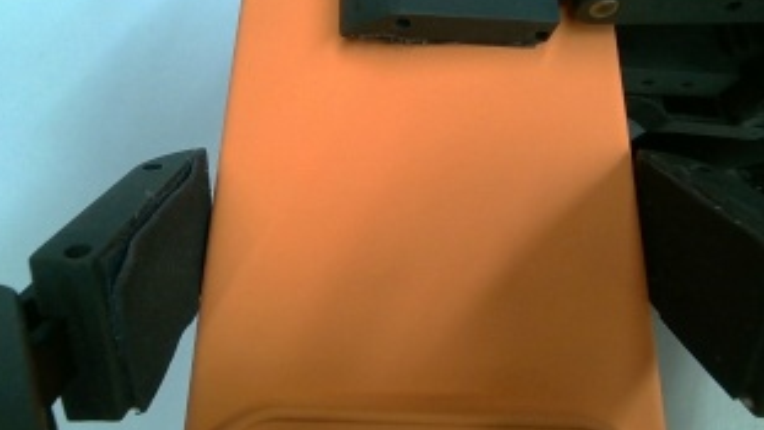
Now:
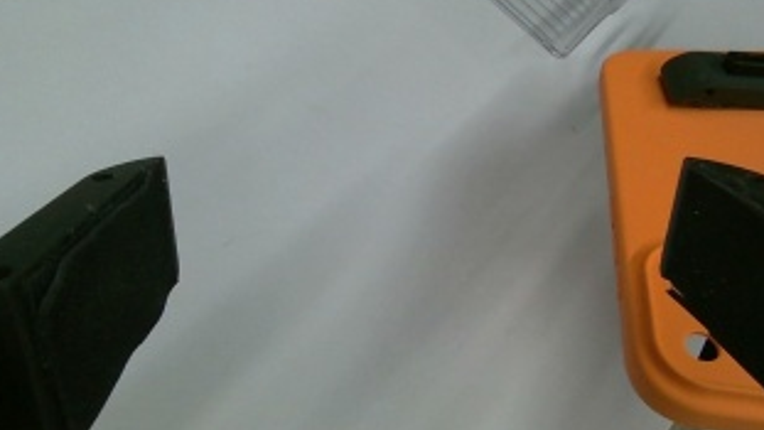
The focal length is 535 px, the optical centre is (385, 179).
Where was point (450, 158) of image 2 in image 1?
[128, 89]
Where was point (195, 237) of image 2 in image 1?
out of view
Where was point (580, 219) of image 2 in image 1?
hidden
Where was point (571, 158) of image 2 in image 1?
hidden
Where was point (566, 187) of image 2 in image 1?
hidden
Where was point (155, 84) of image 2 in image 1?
out of view
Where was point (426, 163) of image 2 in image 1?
[84, 105]
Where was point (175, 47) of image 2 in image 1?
out of view
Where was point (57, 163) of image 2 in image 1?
out of view
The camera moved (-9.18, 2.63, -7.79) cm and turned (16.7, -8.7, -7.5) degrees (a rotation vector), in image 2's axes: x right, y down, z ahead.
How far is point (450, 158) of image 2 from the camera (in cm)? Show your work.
Match in image 1: (128, 89)
Lens distortion: small
With the camera's turn undone = (128, 89) rotated by (-16.7, 8.7, 7.5) degrees = (228, 221)
Parallax in x = 228 − 450 = -222 px
Pixels from centre = 228 − 385 = -157 px
Depth = (focal length × move right − pixels from centre × move ahead) / parallax = (535 × (-9.18) − (-157) × (-7.79)) / (-222) = (-4911.3 − 1223.03) / (-222) = -6134.33 / (-222) = 27.6 cm
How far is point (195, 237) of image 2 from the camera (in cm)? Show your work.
Match in image 1: out of view, so can't triangulate
Depth ≈ 21.8 cm
